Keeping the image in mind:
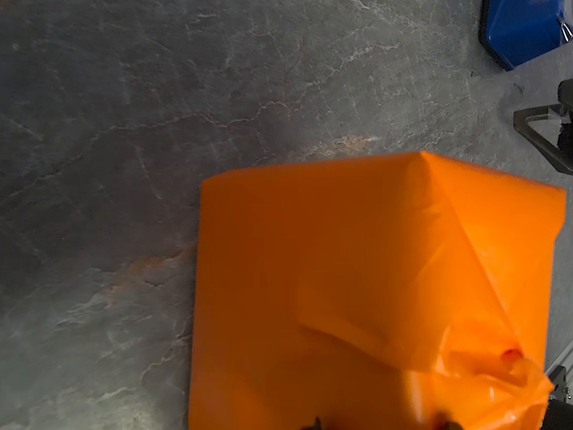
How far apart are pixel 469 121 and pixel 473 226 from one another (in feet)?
0.897

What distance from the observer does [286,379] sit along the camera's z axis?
0.355 ft

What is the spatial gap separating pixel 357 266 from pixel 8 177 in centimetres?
13.2

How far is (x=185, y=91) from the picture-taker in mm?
183

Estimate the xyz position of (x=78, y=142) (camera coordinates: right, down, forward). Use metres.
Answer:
(-0.076, -0.025, 0.163)

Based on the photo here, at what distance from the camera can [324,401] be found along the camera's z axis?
9.2 centimetres

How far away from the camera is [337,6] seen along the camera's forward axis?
0.228 meters

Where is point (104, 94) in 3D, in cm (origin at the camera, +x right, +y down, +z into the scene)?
(-6.9, -4.4, 16.8)

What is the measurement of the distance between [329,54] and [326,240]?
0.162 meters

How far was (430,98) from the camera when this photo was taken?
0.907 ft

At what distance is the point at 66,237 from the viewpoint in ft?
0.527

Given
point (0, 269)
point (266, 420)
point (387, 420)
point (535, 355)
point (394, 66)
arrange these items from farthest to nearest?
point (394, 66) > point (0, 269) > point (266, 420) > point (535, 355) > point (387, 420)

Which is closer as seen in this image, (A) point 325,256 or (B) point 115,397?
(A) point 325,256

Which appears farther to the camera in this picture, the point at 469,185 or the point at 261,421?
the point at 261,421

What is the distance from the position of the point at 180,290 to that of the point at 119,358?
1.36 inches

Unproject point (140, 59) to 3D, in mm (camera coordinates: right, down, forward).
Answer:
(-58, -60, 175)

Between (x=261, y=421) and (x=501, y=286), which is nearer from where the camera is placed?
(x=501, y=286)

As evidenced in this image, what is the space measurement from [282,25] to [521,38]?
0.236 meters

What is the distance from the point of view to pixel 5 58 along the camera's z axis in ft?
0.505

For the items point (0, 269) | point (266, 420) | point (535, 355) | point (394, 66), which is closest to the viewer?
point (535, 355)

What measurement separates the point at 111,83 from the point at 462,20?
281mm

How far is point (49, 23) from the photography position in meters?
0.160

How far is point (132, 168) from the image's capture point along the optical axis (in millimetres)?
172
